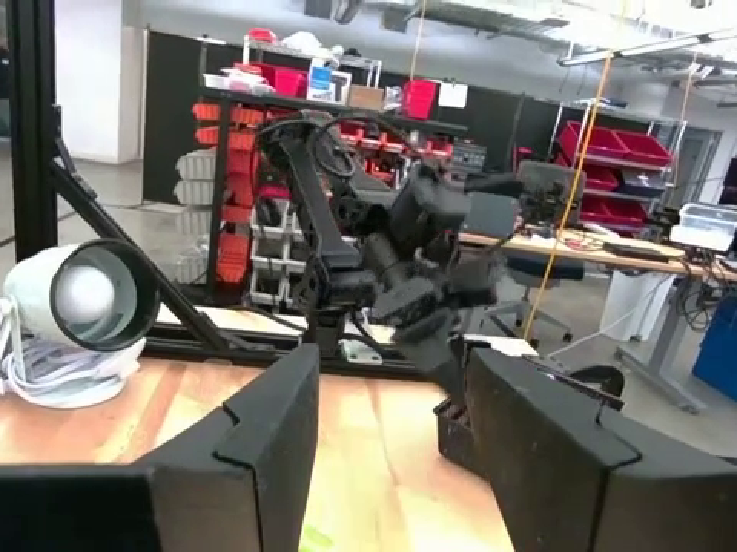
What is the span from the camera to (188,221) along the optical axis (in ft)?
8.616

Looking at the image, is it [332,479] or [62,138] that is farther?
[62,138]

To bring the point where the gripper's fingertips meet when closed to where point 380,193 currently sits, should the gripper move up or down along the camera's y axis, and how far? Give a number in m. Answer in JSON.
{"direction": "up", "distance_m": 0.113}

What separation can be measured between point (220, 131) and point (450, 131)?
1.115 meters

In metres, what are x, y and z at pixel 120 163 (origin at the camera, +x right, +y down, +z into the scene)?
(-2.628, -1.196, 5.097)

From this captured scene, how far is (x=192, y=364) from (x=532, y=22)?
5.225 meters

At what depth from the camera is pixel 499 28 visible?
15.933ft

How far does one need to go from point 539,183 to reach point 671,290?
114.3 centimetres

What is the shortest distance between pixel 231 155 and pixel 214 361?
80.00 inches

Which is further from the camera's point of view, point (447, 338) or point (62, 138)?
point (62, 138)

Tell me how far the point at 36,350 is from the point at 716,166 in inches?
243.94

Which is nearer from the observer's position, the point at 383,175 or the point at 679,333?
the point at 383,175

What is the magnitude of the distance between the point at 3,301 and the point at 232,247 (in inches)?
84.61

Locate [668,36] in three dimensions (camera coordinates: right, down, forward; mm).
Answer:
(2771, -2223, 4682)

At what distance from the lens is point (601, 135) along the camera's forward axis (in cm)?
476.9

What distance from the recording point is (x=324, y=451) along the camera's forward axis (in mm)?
512

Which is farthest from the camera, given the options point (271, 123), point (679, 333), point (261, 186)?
point (679, 333)

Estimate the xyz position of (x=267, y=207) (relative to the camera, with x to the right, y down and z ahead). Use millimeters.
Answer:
(-499, -338, 2430)

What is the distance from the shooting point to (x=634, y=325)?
343.8cm

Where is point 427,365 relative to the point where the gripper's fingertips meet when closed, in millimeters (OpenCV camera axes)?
(49, 63, 347)

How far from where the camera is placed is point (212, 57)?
3.708 meters

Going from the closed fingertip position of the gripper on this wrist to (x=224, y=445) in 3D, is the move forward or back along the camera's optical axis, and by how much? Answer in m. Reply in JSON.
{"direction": "back", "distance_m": 0.049}

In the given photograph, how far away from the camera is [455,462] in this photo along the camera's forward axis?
0.527 meters

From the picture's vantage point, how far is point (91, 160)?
5.016 m

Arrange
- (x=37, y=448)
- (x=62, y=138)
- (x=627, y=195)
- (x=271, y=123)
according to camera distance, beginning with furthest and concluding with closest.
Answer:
(x=627, y=195)
(x=271, y=123)
(x=62, y=138)
(x=37, y=448)

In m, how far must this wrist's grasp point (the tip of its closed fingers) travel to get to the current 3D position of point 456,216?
0.401

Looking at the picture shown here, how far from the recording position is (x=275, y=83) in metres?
2.498
